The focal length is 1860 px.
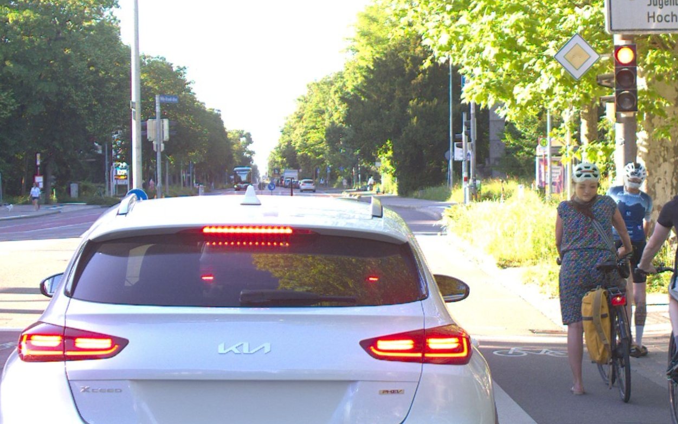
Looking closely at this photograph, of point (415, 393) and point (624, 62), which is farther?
point (624, 62)

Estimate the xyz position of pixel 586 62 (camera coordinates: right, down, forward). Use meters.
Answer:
(2.98, -1.79, 22.40)

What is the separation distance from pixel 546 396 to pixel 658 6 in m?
9.49

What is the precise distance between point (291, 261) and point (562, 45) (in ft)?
60.7

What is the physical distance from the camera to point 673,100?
84.0ft

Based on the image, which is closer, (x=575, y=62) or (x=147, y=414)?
(x=147, y=414)

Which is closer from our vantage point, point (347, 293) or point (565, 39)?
point (347, 293)

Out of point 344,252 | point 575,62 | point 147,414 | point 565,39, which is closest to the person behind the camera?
point 147,414

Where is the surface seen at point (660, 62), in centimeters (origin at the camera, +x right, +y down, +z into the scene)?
(399, -184, 2308)

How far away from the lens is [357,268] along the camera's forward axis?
21.5 feet

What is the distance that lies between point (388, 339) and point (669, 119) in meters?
20.1

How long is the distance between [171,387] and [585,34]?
61.6 feet

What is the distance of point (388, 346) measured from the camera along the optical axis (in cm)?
622

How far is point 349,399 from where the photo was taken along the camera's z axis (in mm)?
6156

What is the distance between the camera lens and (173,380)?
6115 mm

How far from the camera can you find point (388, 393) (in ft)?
20.2

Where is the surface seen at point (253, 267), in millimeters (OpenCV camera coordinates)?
(-296, 190, 6397)

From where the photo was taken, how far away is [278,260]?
641 centimetres

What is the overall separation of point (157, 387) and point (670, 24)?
16979 mm

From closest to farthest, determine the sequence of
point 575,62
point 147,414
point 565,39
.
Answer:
point 147,414, point 575,62, point 565,39

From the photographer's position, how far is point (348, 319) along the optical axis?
20.4 ft

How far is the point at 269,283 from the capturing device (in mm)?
6206

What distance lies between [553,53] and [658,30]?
418 centimetres
